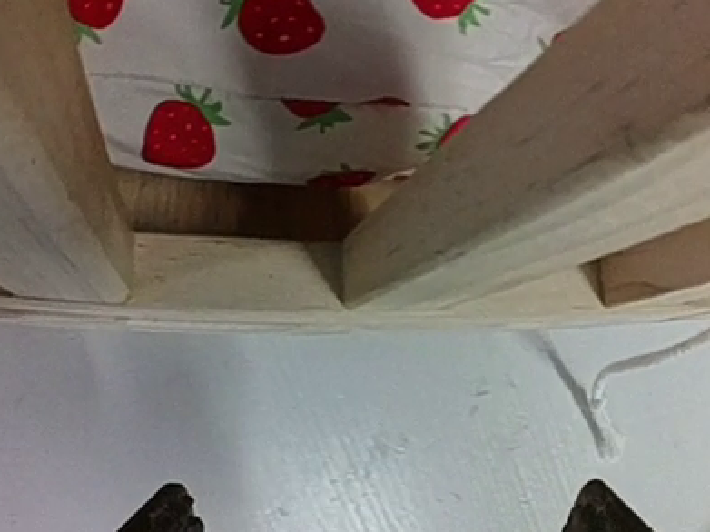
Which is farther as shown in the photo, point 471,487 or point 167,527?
point 471,487

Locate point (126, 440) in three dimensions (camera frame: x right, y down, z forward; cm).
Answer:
(-9.1, 7.0, 23.1)

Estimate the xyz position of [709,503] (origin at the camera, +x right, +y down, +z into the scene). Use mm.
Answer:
(196, 140, 295)

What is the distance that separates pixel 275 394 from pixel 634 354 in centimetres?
18.4

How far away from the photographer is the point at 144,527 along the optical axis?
3.29 inches

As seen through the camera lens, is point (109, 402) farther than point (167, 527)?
Yes

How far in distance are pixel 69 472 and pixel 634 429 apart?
0.265m

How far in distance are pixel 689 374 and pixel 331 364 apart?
201 millimetres

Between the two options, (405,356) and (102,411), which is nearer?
(102,411)

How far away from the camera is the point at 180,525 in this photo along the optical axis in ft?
0.288

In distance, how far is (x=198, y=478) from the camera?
23.5cm

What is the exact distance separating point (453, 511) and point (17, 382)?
0.191 metres

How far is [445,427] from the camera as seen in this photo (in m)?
0.266

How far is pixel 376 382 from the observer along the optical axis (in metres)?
0.263

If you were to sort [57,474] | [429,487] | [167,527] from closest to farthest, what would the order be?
[167,527], [57,474], [429,487]

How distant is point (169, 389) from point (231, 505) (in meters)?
0.053

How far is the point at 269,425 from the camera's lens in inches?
9.74

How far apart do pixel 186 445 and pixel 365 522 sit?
8.1 cm

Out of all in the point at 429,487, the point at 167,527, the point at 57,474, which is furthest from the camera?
the point at 429,487

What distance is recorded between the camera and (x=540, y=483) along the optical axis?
10.71 inches

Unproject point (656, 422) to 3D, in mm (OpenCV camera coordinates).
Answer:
(157, 86, 296)

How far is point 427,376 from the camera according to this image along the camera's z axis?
0.269 meters

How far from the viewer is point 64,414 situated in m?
0.226
